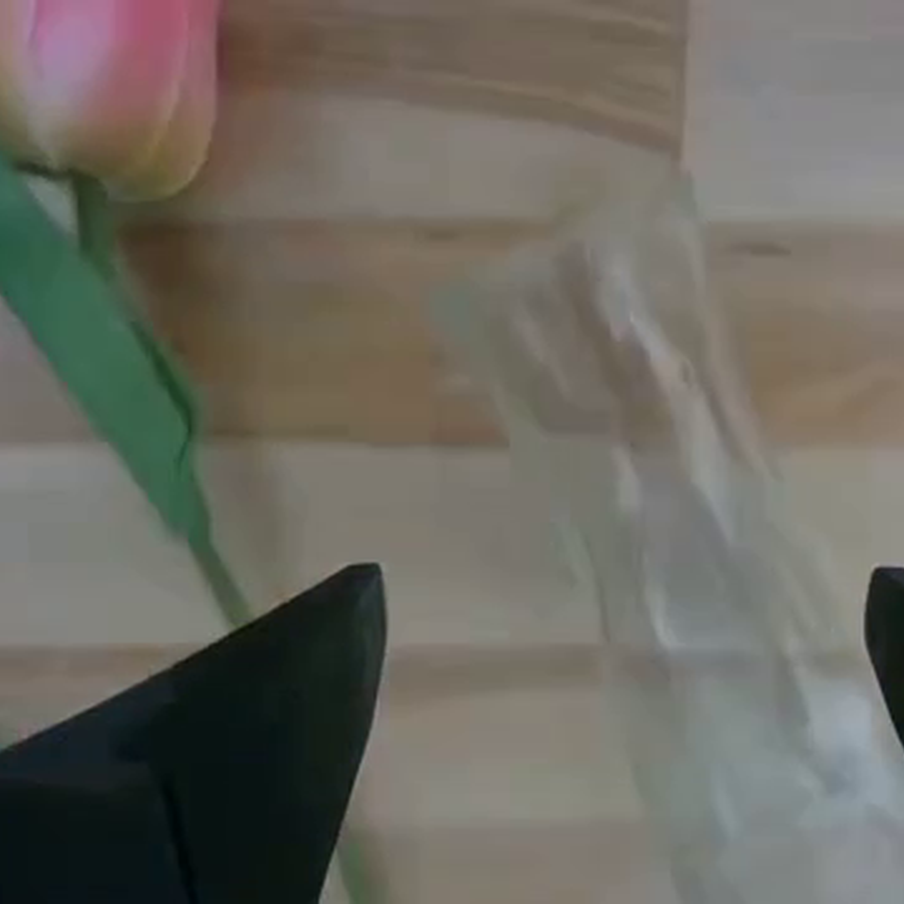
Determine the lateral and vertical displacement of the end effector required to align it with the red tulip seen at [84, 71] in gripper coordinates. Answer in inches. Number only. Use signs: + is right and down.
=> [-3.1, -2.7]
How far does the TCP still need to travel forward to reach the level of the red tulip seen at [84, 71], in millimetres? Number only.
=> 30
